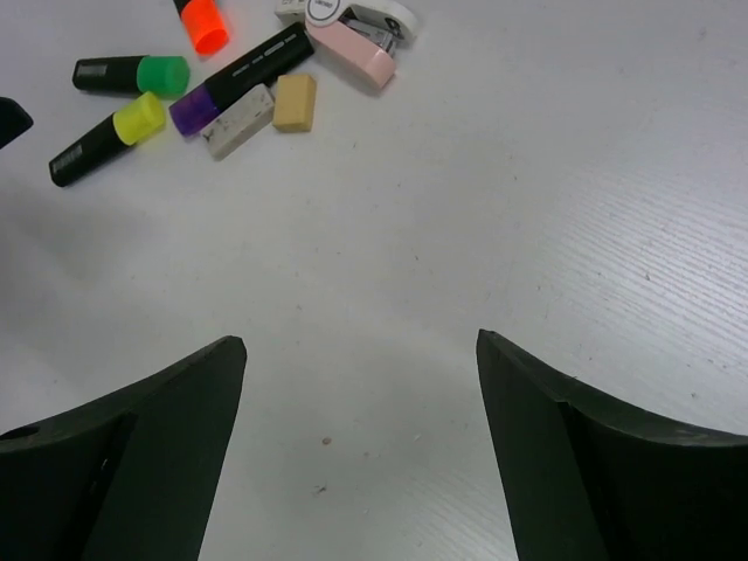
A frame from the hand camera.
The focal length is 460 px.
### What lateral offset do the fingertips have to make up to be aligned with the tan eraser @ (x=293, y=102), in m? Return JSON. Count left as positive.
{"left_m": 0.04}

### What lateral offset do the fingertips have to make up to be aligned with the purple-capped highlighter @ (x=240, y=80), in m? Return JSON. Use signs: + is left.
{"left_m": 0.08}

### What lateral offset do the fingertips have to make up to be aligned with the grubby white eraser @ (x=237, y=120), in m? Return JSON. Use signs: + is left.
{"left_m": 0.08}

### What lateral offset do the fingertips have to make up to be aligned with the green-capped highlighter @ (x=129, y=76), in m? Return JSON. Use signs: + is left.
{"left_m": 0.17}

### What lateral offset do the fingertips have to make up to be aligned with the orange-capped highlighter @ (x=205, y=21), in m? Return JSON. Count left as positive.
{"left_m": 0.11}

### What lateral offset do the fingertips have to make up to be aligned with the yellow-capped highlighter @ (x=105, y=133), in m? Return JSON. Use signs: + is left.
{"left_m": 0.19}

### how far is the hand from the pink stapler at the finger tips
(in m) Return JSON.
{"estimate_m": 0.19}

